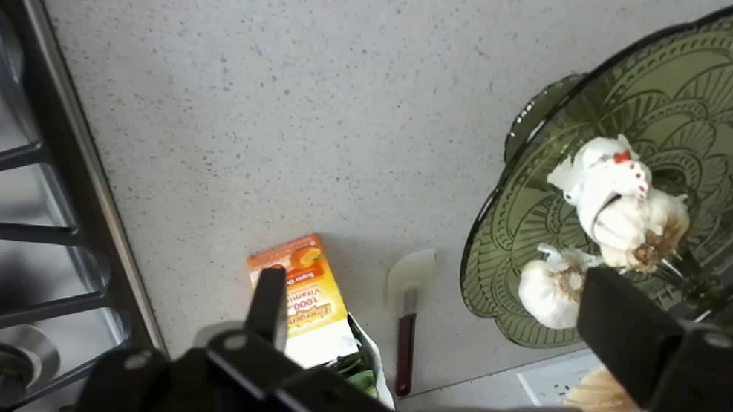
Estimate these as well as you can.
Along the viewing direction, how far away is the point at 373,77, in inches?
16.3 in

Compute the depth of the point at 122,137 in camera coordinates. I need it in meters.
0.373 m

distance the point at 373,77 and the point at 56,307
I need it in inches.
11.8 in

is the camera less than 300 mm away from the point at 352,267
no

